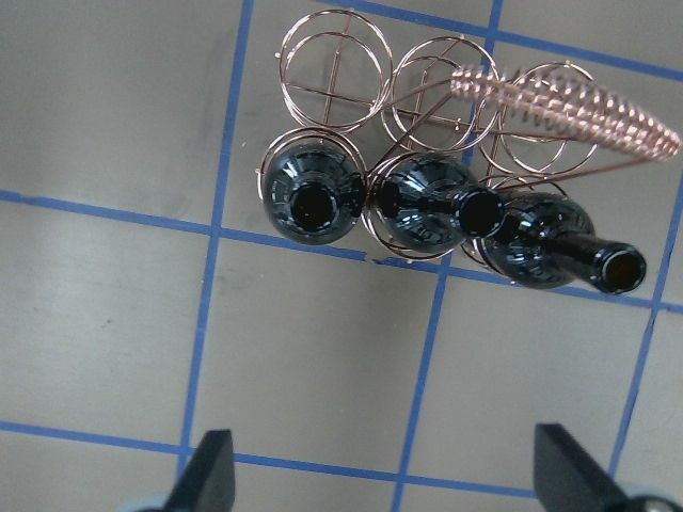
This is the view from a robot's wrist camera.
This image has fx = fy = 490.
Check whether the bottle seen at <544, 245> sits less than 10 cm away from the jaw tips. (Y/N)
N
